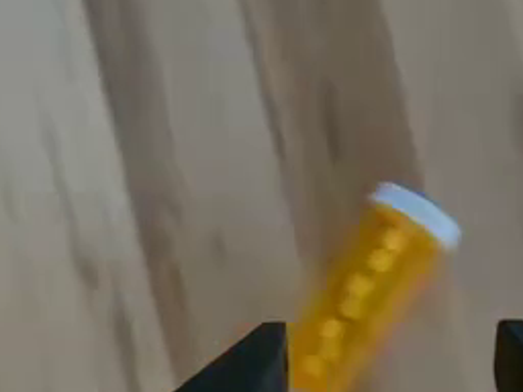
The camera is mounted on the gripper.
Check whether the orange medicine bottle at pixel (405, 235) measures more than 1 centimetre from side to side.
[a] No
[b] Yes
b
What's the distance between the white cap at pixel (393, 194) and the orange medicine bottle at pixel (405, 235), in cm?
1.2 centimetres
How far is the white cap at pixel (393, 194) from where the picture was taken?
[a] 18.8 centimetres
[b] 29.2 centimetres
a
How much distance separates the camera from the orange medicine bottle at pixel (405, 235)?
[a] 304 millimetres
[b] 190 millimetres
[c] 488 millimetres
b
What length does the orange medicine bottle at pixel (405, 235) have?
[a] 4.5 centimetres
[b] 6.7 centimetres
b
